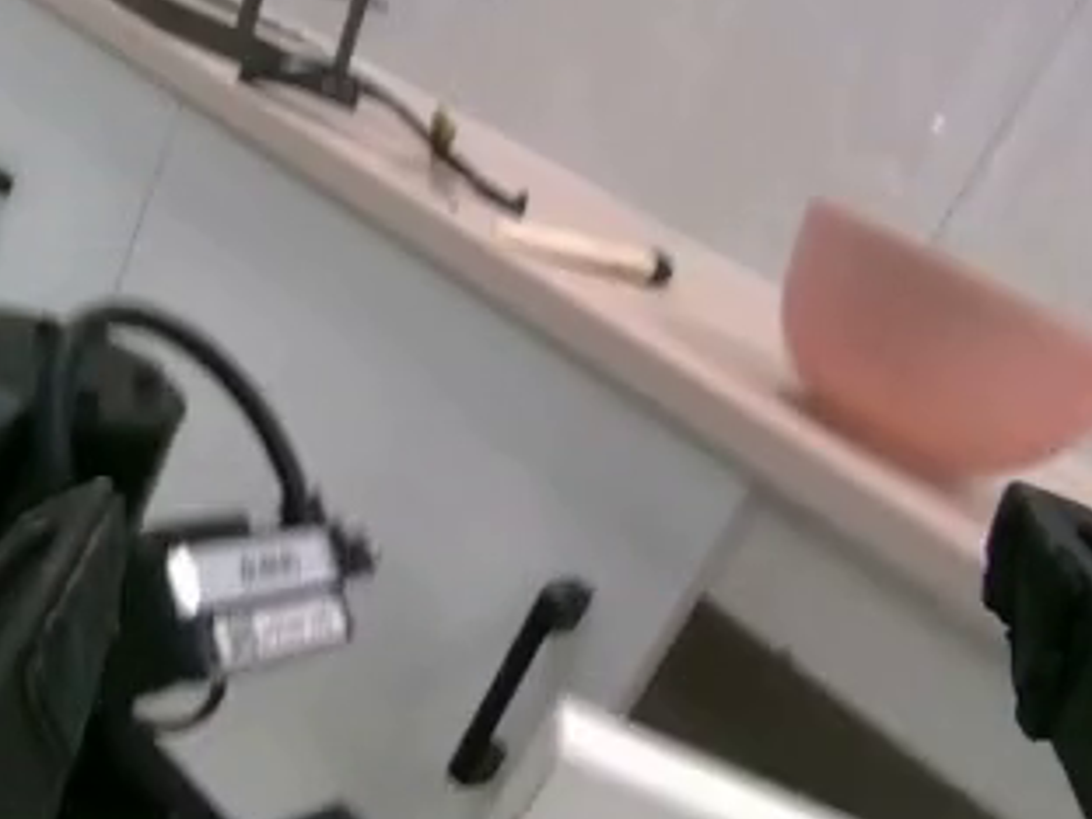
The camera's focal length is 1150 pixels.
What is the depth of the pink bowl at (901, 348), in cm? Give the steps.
True size ≈ 12.0 cm
Edge pixels: (786, 287), (1073, 440)
Size in the image = √((1073 − 786)² + (440 − 287)²) = 325 px
Distance = focal length × true size ÷ size in the image = 1150 × 12.0 ÷ 325 = 42.5 cm
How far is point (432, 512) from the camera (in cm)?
50.4
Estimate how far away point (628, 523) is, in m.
0.440
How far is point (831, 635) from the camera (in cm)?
38.8
